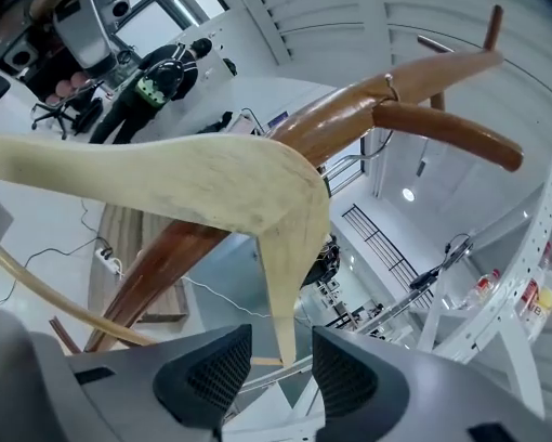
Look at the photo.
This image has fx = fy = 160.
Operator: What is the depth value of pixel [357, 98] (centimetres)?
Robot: Somewhere near 9.7 cm.
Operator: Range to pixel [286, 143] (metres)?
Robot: 0.108 m.
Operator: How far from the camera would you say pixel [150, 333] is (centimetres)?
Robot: 97.6 cm.
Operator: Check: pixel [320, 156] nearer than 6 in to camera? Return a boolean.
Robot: True
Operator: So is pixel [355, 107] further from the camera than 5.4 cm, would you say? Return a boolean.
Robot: True
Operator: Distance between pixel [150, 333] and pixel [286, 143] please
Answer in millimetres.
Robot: About 1669 mm.
